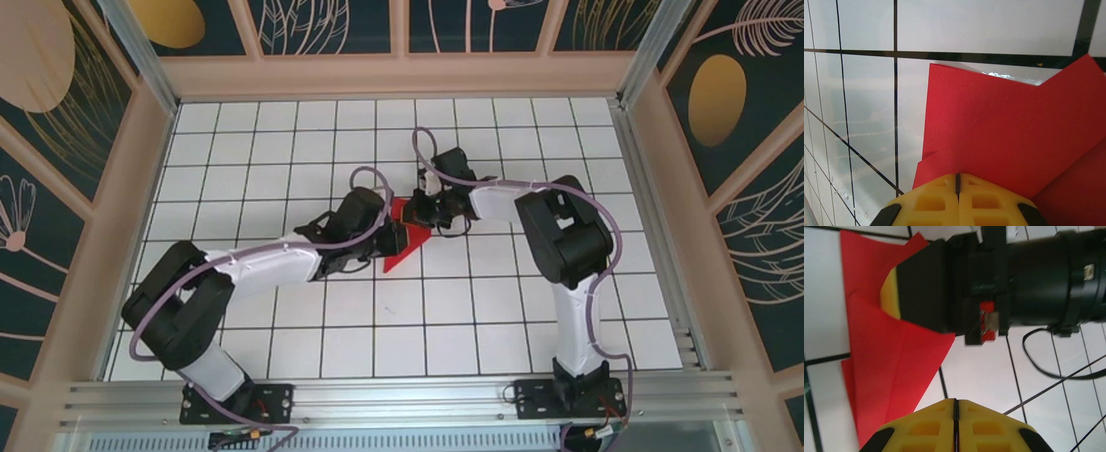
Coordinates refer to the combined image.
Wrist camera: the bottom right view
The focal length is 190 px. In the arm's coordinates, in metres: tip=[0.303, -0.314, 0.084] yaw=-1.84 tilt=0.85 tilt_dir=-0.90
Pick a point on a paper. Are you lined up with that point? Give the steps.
Paper: pixel (885, 362)
Going straight down, the gripper lands at: (906, 394)
Error right in the picture: about -0.020 m
Error up in the picture: about 0.026 m
Picture right, in the arm's axes = (cos(yaw), sin(yaw)) = (cos(-1.84), sin(-1.84)) = (-0.266, -0.964)
Picture up, in the arm's axes = (-sin(yaw), cos(yaw)) = (0.964, -0.266)
Move = error right * picture right + error up * picture up = -0.020 * (-0.266, -0.964) + 0.026 * (0.964, -0.266) = (0.030, 0.012) m
Target = tip + move = (0.303, -0.314) + (0.030, 0.012) = (0.333, -0.302) m
Distance to move = sqrt(0.030^2 + 0.012^2) = 0.032 m
Lined up (within 0.02 m)? 0.032 >= 0.02, so no
